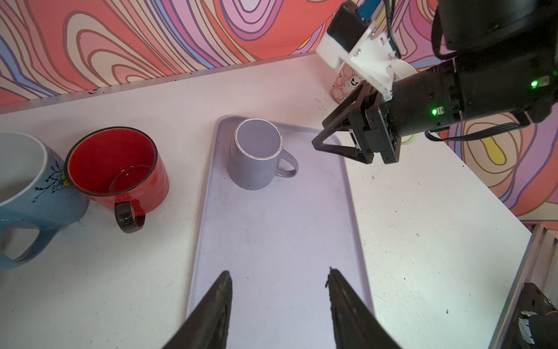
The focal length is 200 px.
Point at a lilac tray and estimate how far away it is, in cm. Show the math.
Pixel: (276, 233)
Edges: (200, 227), (362, 252)
Apparent size = sqrt((362 - 200)^2 + (252 - 227)^2) = 164 px
Physical size: about 27.5 cm
Depth = focal length * physical size / apparent size = 200 * 27.5 / 164 = 33.5 cm
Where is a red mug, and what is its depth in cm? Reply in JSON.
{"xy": [115, 167], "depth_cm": 28.1}
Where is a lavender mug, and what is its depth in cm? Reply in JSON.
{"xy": [248, 165], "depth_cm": 29.0}
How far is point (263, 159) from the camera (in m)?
0.279
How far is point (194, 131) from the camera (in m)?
0.371
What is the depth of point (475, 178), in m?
0.527
